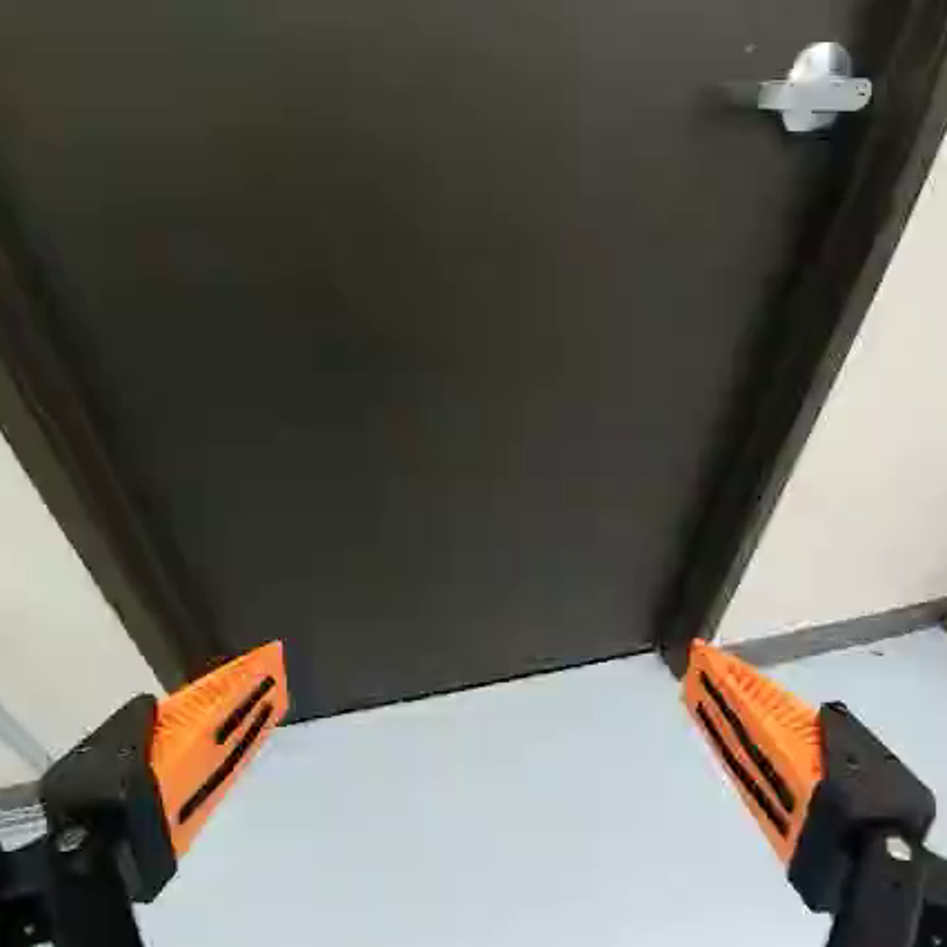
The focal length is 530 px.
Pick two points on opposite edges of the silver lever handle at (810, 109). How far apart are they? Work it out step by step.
Real size ≈ 7.5 cm
Endpoints: (791, 68), (822, 132)
Size in pixels = √((822 − 791)² + (132 − 68)²) = 71 px
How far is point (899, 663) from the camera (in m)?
1.183
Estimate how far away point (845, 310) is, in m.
0.651
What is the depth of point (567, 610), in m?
1.053
